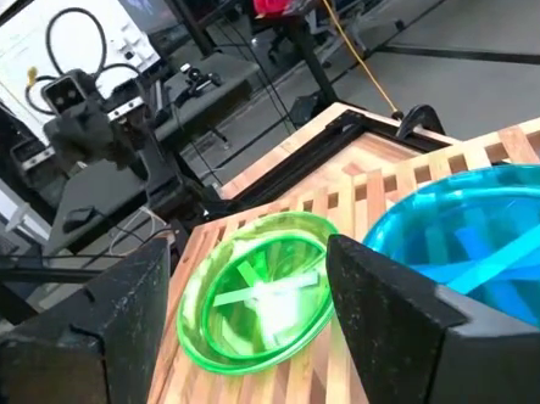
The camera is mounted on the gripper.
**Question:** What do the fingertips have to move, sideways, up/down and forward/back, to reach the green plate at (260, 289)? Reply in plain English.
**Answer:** The displacement from the fingertips to the green plate at (260, 289) in the end-effector frame is 0.030 m right, 0.150 m down and 0.198 m forward.

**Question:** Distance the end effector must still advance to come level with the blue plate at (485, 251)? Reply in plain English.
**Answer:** Moving straight along its axis, the tool tip reaches the level of the blue plate at (485, 251) after 0.122 m.

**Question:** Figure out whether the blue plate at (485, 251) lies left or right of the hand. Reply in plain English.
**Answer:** Relative to the end effector, the blue plate at (485, 251) falls on the right.

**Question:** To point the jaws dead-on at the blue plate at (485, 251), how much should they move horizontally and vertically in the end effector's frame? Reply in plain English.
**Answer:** Aligning the claw with the blue plate at (485, 251) in gripper coordinates takes 0.160 m right and 0.069 m down.

